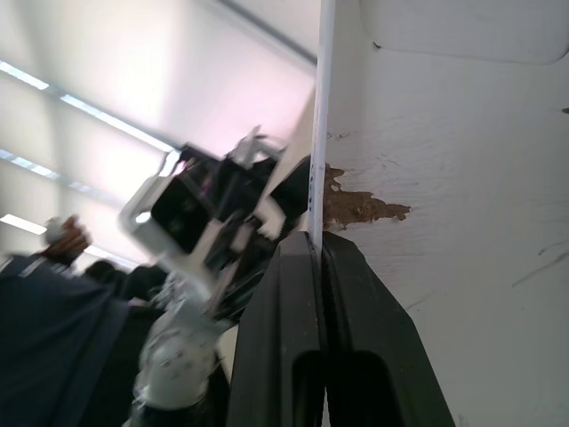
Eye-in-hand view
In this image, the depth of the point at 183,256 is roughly 21.2 centimeters.
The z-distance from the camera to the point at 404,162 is 12.6 centimeters.
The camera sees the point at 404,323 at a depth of 6.5 centimeters.
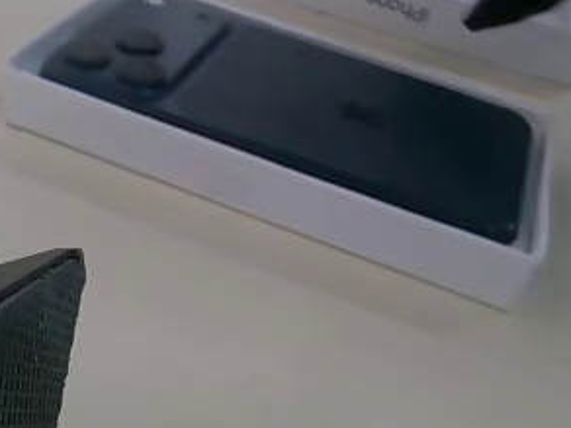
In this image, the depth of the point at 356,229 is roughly 22.7 centimeters.
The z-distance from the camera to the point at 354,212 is 22.3 centimeters.
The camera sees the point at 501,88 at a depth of 34.8 centimeters.
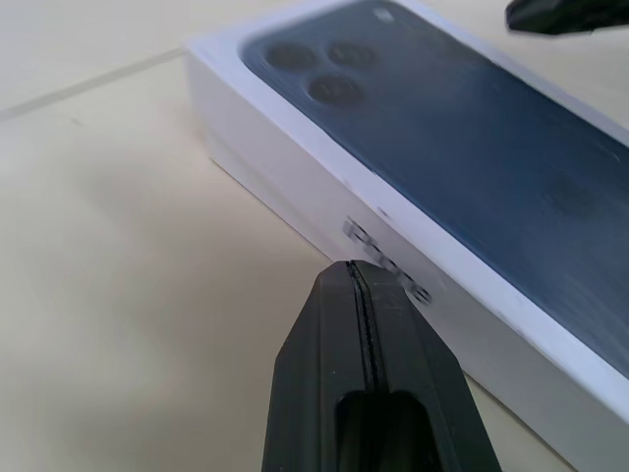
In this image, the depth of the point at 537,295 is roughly 8.2 centimeters.
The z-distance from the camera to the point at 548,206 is 10.0 centimeters.
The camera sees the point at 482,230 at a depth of 9.1 centimeters.
